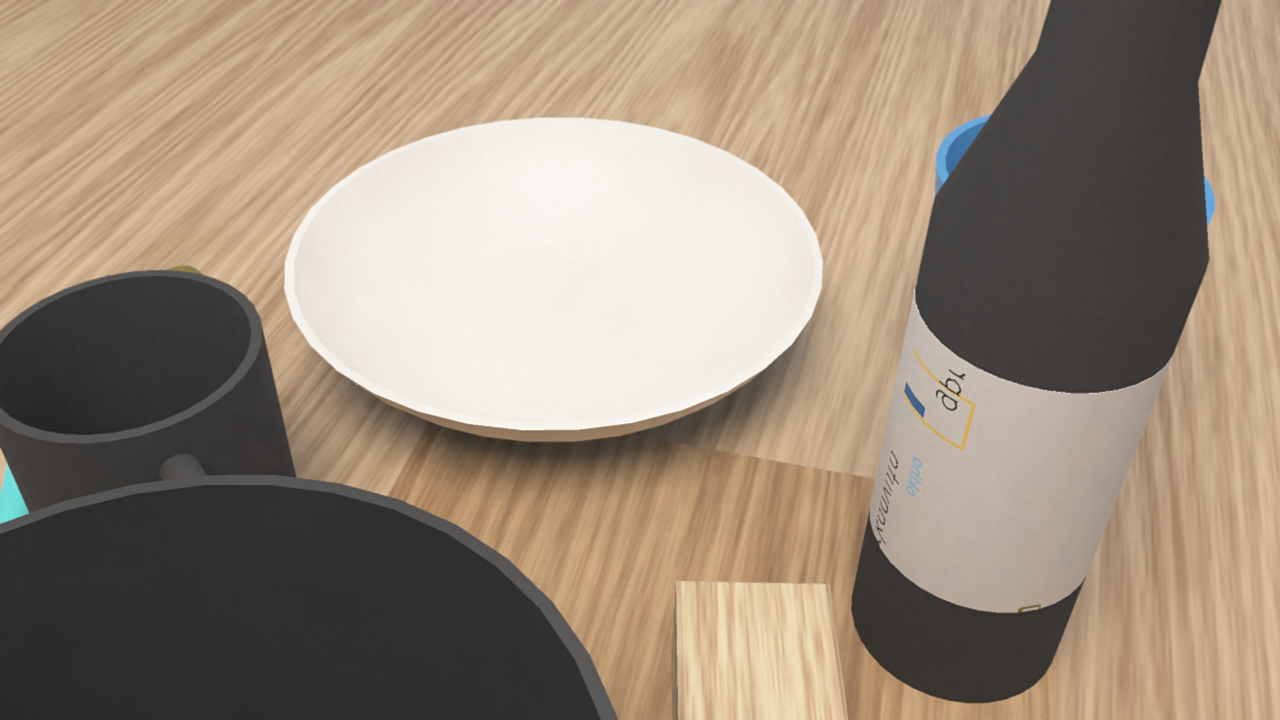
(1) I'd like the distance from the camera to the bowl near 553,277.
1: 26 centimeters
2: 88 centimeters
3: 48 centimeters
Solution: 3
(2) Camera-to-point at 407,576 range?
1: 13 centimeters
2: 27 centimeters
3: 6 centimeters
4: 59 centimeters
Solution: 2
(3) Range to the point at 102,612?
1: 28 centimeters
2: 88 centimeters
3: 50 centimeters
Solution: 1
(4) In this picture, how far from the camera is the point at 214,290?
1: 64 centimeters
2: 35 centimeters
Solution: 2
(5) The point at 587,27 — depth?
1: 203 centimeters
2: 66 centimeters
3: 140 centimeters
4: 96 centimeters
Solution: 2
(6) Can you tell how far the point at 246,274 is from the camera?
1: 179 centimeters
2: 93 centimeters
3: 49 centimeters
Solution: 3
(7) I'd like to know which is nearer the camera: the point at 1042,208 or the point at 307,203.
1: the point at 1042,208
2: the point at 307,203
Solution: 1
